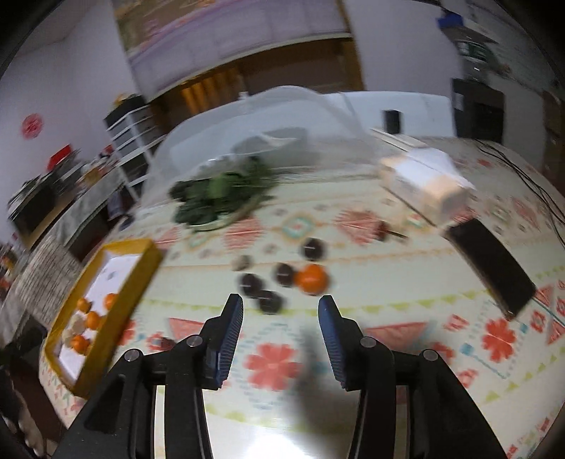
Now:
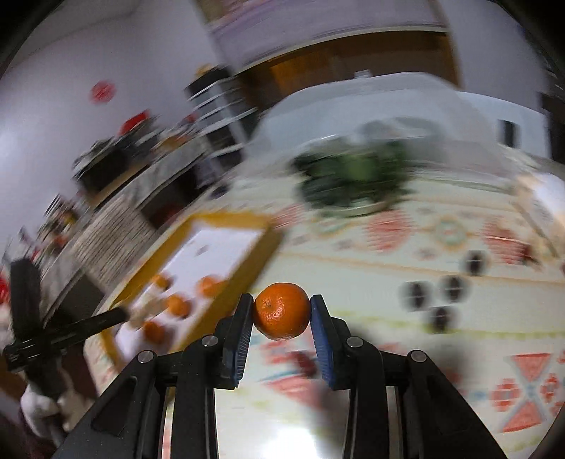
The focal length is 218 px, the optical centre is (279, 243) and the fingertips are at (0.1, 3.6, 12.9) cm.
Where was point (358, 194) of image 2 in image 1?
[222, 208]
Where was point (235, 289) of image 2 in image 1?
[126, 300]
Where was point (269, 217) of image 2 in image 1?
[158, 240]
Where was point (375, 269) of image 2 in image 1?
[226, 269]
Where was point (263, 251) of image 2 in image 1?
[147, 268]
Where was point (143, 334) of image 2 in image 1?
[76, 350]
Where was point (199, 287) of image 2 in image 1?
[103, 304]
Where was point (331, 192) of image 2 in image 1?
[194, 212]
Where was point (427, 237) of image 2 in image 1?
[275, 234]
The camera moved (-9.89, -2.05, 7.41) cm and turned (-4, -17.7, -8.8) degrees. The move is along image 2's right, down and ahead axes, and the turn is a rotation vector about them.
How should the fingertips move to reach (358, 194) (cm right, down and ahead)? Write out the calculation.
Match in image 1: (222, 208)
Lens distortion: too large to triangulate
Depth ≈ 31.6 cm
Right of the camera ≈ 12.3 cm
Down from the camera ≈ -7.8 cm
From the fingertips = (right, down, depth) - fingertips = (12.3, -7.8, 31.6) - (0.1, 3.6, 12.9) = (12.2, -11.4, 18.7) cm
Between the fingers? no
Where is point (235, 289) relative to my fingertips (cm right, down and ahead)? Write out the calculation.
Match in image 1: (126, 300)
Lens distortion: too large to triangulate
Depth ≈ 26.4 cm
Right of the camera ≈ -5.5 cm
Down from the camera ≈ 5.7 cm
From the fingertips = (right, down, depth) - fingertips = (-5.5, 5.7, 26.4) - (0.1, 3.6, 12.9) = (-5.6, 2.1, 13.5) cm
Between the fingers? no
